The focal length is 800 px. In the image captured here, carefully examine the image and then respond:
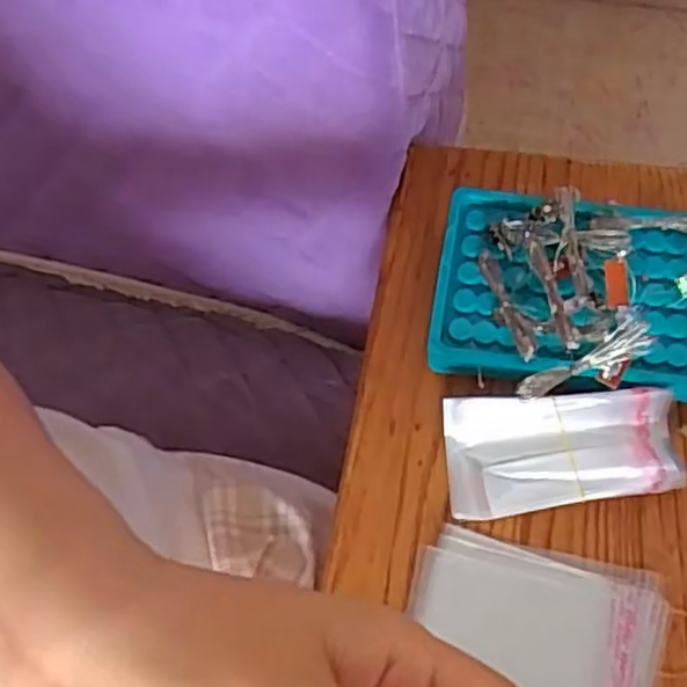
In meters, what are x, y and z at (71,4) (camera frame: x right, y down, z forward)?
(-0.119, -0.152, 0.371)

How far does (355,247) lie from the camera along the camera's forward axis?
468mm

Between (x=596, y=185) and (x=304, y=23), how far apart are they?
0.191 meters

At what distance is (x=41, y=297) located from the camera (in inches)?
22.46

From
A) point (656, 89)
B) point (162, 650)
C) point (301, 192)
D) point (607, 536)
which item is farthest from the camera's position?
point (656, 89)

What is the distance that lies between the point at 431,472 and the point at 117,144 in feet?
0.775

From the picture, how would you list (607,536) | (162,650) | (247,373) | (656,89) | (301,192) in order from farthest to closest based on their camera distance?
(656,89) > (247,373) > (301,192) > (607,536) > (162,650)

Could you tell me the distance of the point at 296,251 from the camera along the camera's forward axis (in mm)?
477

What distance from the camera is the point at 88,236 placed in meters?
0.506

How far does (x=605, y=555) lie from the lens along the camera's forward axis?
0.351m

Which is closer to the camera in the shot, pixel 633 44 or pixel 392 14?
pixel 392 14

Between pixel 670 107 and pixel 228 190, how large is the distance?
2.918 feet

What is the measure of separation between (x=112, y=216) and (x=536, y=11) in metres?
0.945

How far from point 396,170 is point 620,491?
0.676 ft

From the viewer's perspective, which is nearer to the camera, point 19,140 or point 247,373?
point 19,140

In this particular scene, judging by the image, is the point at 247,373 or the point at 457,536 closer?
the point at 457,536

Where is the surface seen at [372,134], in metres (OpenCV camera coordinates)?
(0.015, -0.106, 0.402)

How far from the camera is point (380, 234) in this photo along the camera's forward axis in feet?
1.509

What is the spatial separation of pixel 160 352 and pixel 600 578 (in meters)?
0.311

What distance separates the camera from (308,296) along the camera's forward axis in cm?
51.5

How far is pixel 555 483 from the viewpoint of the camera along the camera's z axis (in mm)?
359

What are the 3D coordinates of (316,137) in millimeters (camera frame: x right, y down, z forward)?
(-12, -103, 398)

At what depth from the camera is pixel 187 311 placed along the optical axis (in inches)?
21.96
